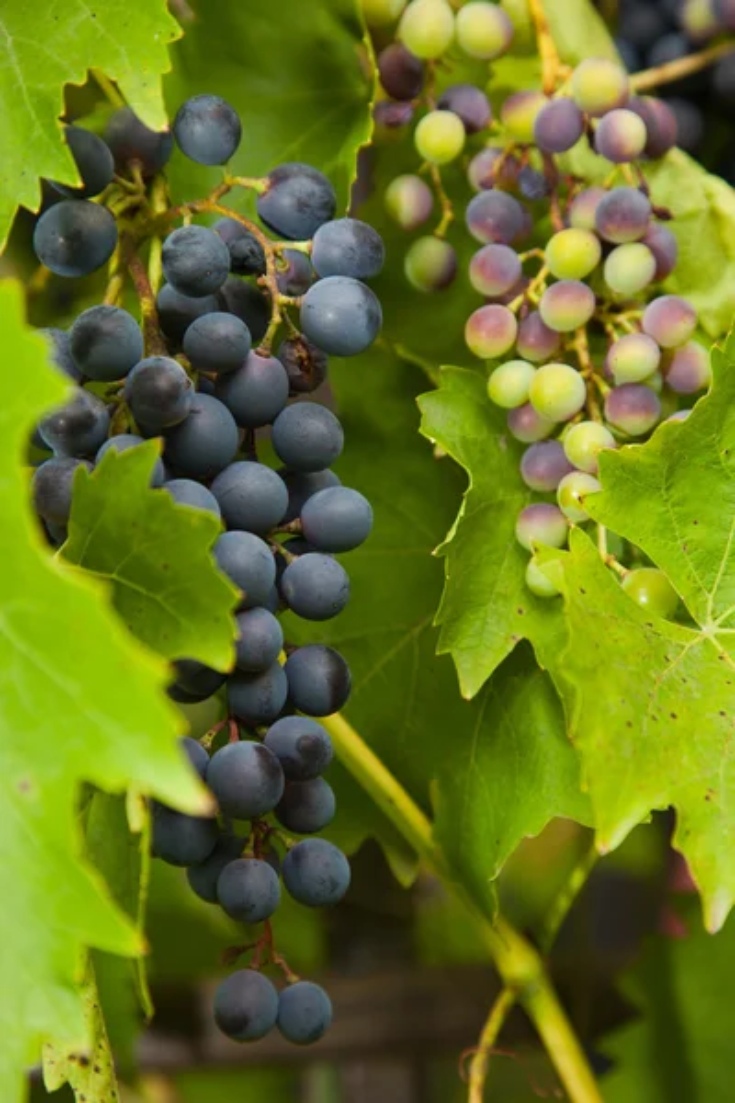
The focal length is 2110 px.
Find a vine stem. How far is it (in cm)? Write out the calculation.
Pixel: (495, 934)
Edges: (333, 717), (601, 1100)
Size in the image = √((601 − 333)² + (1100 − 717)²) = 467 px
Physical size ≈ 10.5 cm
Depth = focal length × physical size / size in the image = 2110 × 10.5 / 467 = 47.4 cm
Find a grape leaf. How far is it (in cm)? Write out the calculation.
Pixel: (153, 559)
Edges: (96, 469), (225, 668)
Size in the image = √((225 − 96)² + (668 − 469)²) = 237 px
Physical size ≈ 4.0 cm
Depth = focal length × physical size / size in the image = 2110 × 4.0 / 237 = 35.6 cm
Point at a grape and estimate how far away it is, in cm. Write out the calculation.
Pixel: (74, 238)
Edges: (33, 249), (116, 225)
Size in the image = √((116 − 33)² + (249 − 225)²) = 86 px
Physical size ≈ 1.6 cm
Depth = focal length × physical size / size in the image = 2110 × 1.6 / 86 = 39.3 cm
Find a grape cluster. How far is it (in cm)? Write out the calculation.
Pixel: (225, 478)
Edges: (188, 103), (291, 1037)
Size in the image = √((291 − 188)² + (1037 − 103)²) = 940 px
Physical size ≈ 17.2 cm
Depth = focal length × physical size / size in the image = 2110 × 17.2 / 940 = 38.6 cm
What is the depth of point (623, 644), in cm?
38.7
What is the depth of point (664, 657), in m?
0.40
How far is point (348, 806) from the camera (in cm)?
47.9
